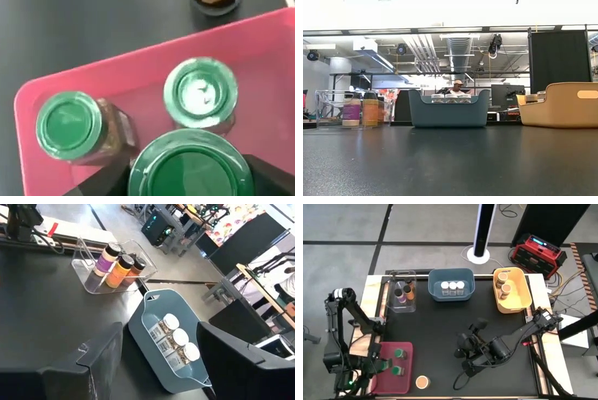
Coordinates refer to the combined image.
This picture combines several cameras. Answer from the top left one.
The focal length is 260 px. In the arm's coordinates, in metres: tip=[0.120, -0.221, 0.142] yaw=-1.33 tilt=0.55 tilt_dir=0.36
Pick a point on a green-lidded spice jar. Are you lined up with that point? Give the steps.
Green-lidded spice jar: pixel (189, 184)
Going straight down, the gripper lands at: (188, 165)
Error right in the image ≈ 0.000 m
Error up in the image ≈ -0.007 m
Image right, in the arm's axes = (cos(yaw), sin(yaw)) = (cos(-1.33), sin(-1.33)) = (0.238, -0.971)
Image up, in the arm's axes = (-sin(yaw), cos(yaw)) = (0.971, 0.238)
Move = error right × image right + error up × image up = 0.000 × (0.238, -0.971) + (-0.007) × (0.971, 0.238) = (-0.007, -0.002) m
Target = tip + move = (0.120, -0.221) + (-0.007, -0.002) = (0.113, -0.223) m
Distance to move = √((-0.007)² + (-0.002)²) = 0.007 m
Lined up (within 0.02 m)? 0.007 < 0.02, so yes
